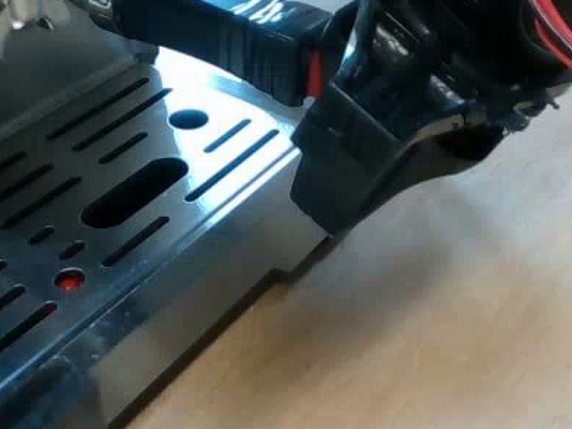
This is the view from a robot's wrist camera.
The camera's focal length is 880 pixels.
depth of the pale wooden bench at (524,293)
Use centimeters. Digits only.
42
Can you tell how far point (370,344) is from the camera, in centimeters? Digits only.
39
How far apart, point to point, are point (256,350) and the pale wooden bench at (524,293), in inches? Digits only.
5
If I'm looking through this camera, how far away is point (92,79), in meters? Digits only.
0.44
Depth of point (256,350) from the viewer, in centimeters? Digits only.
39
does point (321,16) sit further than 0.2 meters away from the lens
yes
